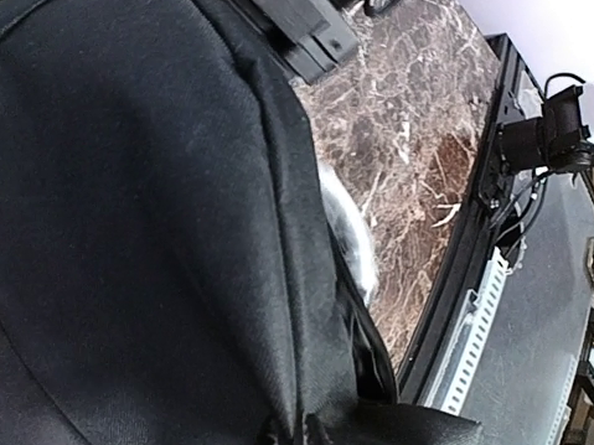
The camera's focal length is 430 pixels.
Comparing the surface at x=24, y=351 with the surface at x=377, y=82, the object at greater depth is the surface at x=377, y=82.
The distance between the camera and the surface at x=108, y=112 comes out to 163 mm.
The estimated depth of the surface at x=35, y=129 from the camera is 164 mm.
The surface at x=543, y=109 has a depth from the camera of 428 mm.
